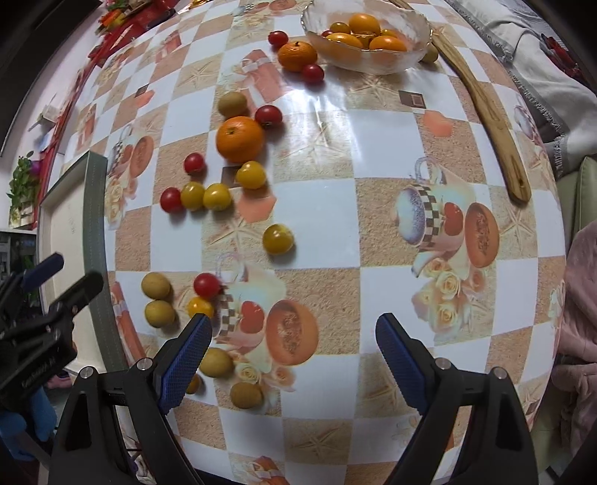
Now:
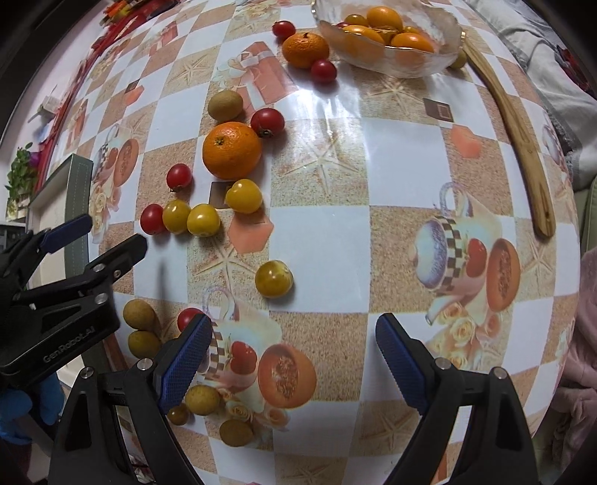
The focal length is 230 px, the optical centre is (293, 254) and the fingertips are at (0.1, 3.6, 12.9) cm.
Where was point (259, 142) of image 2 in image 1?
[262, 132]
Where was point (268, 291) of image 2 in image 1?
[273, 248]
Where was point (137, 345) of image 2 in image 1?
[153, 313]
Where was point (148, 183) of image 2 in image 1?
[165, 171]
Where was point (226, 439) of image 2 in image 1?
[238, 402]
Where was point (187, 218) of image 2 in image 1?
[203, 195]
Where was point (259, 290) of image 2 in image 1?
[265, 249]
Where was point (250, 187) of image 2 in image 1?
[256, 167]
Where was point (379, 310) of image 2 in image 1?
[369, 264]
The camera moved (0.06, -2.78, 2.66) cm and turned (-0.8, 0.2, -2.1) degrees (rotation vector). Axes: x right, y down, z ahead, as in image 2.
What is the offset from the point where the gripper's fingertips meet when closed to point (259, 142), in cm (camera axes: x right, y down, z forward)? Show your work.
Same point in image 1: (262, 132)
Lens distortion: too large to triangulate
Depth by eye ~ 13.0 cm
Right of the camera ~ -2.1 cm
Down from the camera ~ -7.0 cm
Offset = (right, down, depth) - fingertips = (-2.1, -7.0, 13.0) - (0.1, 3.6, 12.9) = (-2.2, -10.6, 0.1) cm
Would closing now pinch that exact spot? no
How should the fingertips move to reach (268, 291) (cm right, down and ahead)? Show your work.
Same point in image 1: (273, 248)
Lens distortion: small
Corrected for the turn = (273, 248) rotated by (0.8, -0.2, 2.1) degrees = (272, 244)
Shift in y = 244 - 291 = -47 px
Pixels from centre = 244 - 254 = -10 px
Depth = (focal length * move down - pixels from centre * move ahead) / shift = (230 * (-2.78) - (-10) * 2.66) / (-47) = (-639.4 - (-26.6)) / (-47) = -612.8 / (-47) = 13.0 cm
Right of the camera = (x - centre x) * depth / focal length = (268 - 293) * 13.0 / 230 = -1.4 cm
Down from the camera = (y - centre y) * depth / focal length = (291 - 254) * 13.0 / 230 = 2.1 cm
Offset = (right, down, depth) - fingertips = (-1.4, 2.1, 13.0) - (0.1, 3.6, 12.9) = (-1.5, -1.5, 0.1) cm
Would closing now pinch that exact spot? maybe
